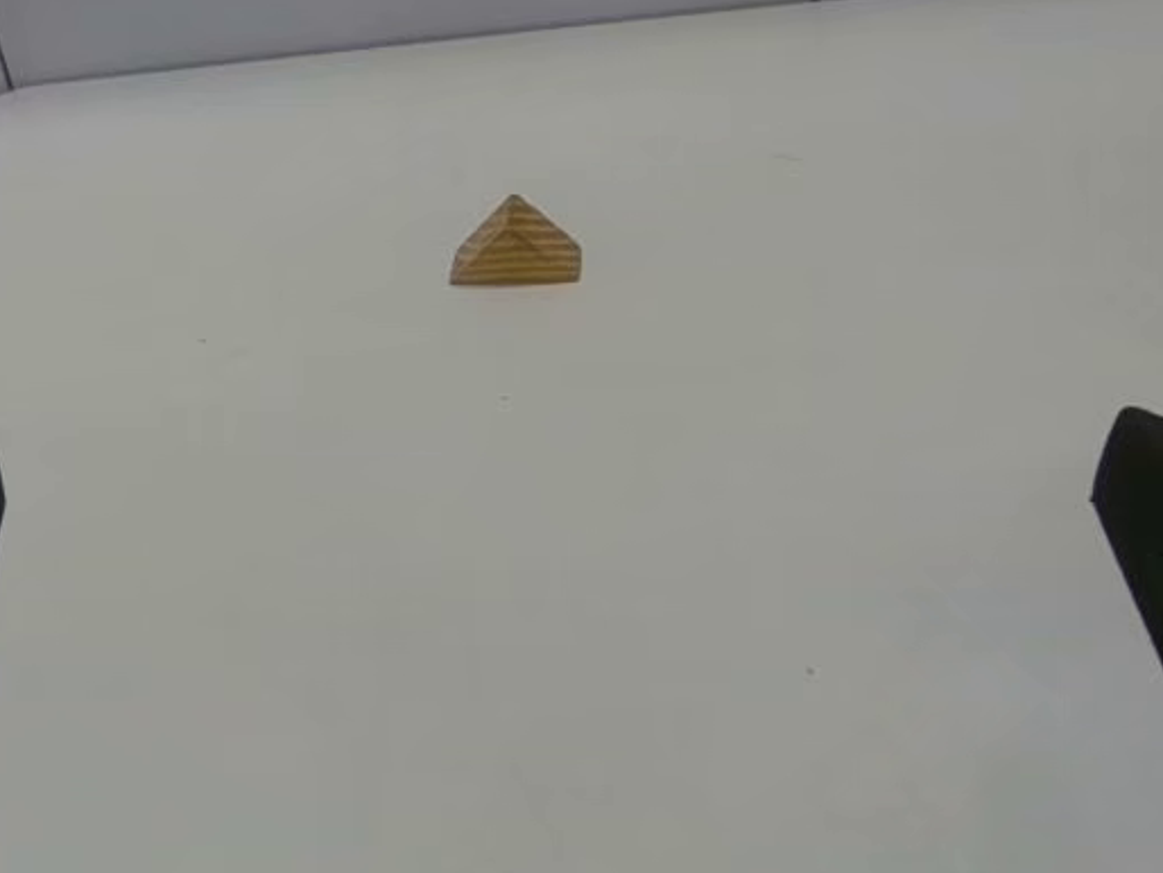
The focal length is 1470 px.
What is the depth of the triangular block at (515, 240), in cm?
54.3
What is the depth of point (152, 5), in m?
0.706
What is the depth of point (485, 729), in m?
0.383
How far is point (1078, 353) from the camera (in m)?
0.476
